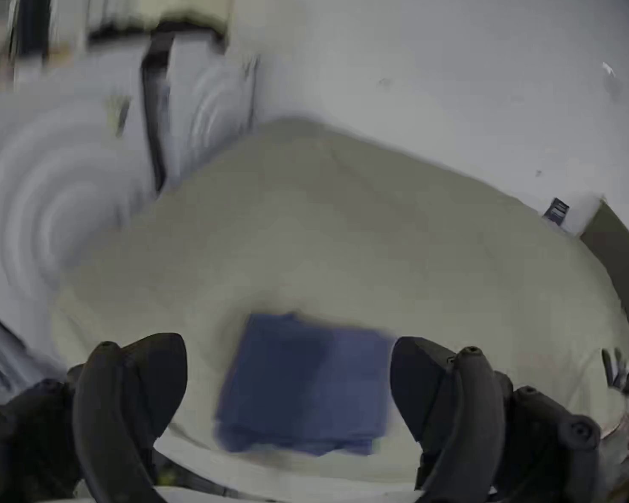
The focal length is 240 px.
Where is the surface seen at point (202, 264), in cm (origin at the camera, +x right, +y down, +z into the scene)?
(-20.2, 2.7, 40.9)

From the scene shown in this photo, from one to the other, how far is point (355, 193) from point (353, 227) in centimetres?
15.3

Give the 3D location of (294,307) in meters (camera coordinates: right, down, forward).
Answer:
(-0.031, 0.092, 0.386)

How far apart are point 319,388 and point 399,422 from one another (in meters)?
0.136

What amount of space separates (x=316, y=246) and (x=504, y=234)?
680 mm

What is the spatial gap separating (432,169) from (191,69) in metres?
1.006

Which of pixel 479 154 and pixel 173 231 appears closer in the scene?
pixel 173 231

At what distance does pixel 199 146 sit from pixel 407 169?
0.793 m

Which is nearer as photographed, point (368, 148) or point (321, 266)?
point (321, 266)

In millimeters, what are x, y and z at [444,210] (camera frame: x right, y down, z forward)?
(409, -121, 688)

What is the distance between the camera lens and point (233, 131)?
0.928 meters

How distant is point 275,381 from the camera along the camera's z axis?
10.52 inches

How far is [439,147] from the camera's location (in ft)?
3.313

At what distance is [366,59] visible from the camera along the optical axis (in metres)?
0.833

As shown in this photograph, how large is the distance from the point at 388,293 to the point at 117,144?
2.278 ft

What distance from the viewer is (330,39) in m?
0.802

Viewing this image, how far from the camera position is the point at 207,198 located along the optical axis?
1.764 ft

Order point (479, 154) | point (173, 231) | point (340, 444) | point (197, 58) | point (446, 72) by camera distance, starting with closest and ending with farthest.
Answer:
point (340, 444), point (173, 231), point (197, 58), point (446, 72), point (479, 154)

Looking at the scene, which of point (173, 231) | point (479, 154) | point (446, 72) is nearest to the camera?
point (173, 231)

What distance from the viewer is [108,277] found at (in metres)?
0.341

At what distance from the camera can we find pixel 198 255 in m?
0.420

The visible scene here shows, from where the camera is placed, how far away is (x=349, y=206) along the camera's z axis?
1.964 feet

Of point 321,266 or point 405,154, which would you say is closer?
point 321,266
